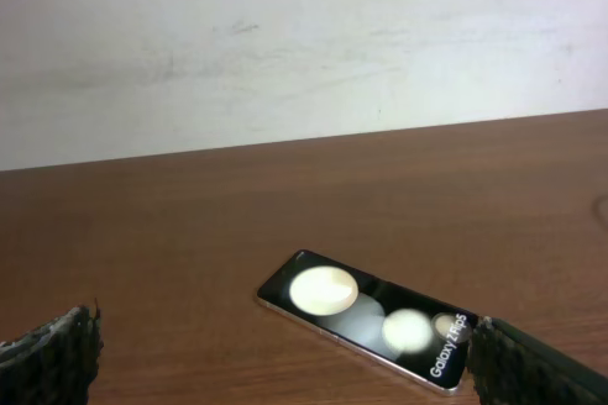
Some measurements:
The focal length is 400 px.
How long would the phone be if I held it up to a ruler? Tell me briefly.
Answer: 16.6 cm.
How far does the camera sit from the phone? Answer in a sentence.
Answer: I'd estimate 29.4 cm.
